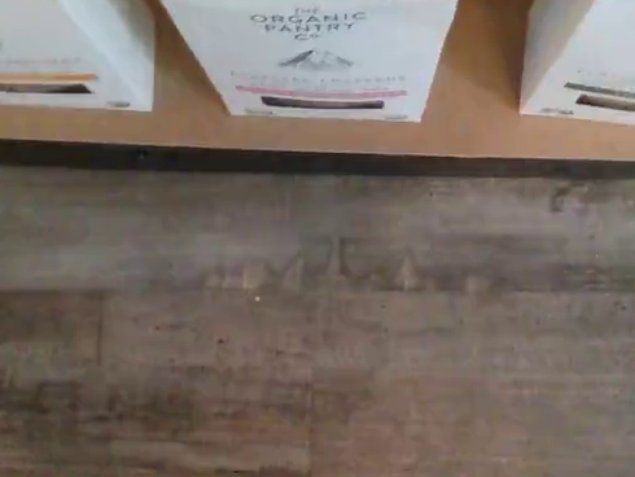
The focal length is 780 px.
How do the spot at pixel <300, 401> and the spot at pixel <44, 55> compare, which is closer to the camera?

The spot at pixel <44, 55>.

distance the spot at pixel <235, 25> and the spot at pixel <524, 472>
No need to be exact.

Around 35 centimetres.

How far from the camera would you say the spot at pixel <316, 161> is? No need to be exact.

Around 56 centimetres.

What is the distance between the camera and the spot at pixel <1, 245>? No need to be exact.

Around 56 centimetres.

